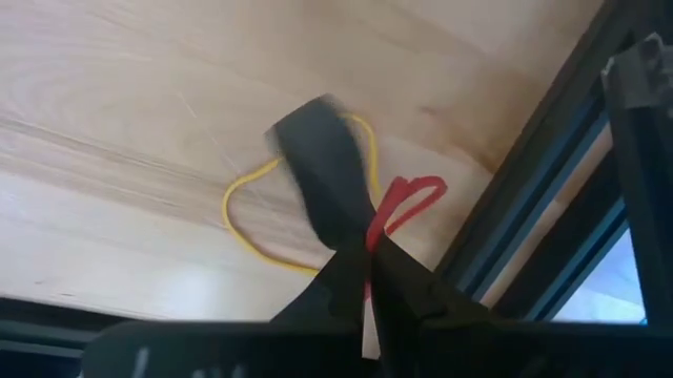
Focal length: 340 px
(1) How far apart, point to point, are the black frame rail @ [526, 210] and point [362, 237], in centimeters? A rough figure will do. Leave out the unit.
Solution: 11
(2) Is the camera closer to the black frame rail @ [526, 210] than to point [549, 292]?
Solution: Yes.
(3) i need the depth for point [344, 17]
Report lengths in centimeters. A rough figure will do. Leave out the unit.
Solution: 13
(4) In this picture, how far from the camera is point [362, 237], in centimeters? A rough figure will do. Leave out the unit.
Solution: 9
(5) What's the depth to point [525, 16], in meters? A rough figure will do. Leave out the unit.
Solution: 0.14
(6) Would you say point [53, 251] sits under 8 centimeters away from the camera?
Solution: No.
